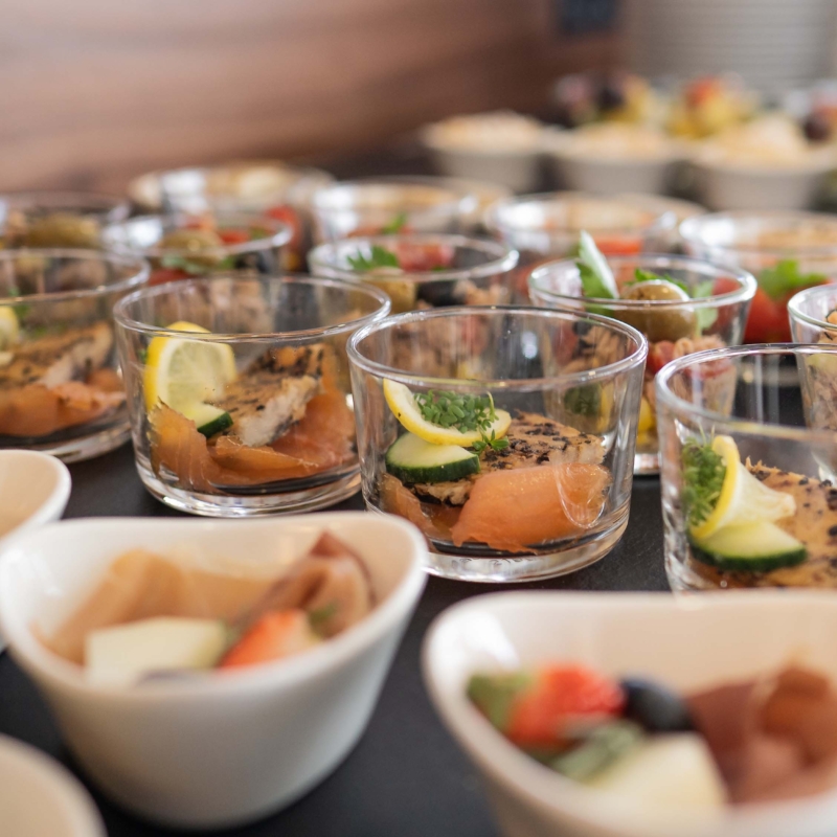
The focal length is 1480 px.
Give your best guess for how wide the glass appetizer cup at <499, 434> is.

8.6cm.

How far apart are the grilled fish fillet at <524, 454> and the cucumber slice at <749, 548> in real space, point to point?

7.5cm.

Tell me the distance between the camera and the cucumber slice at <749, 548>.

39.6cm.

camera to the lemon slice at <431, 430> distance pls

43.1cm.

